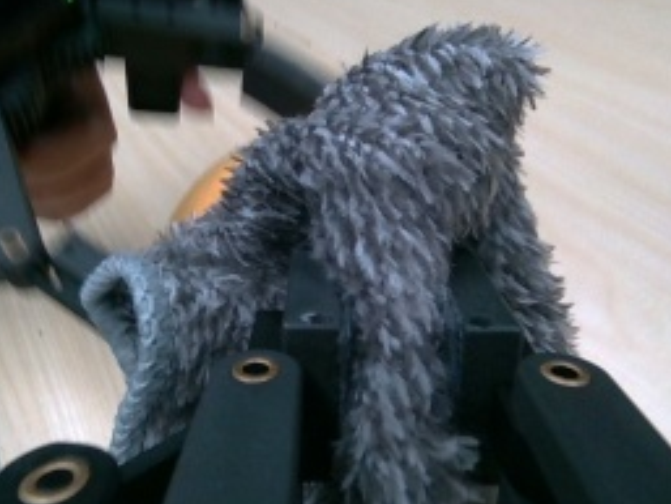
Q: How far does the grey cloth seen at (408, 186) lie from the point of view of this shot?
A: Approx. 8.2 centimeters.
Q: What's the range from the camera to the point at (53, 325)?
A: Approx. 27.4 centimeters.
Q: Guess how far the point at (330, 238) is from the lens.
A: Approx. 8.4 centimeters.
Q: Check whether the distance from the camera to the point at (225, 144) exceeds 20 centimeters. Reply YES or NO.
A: YES.
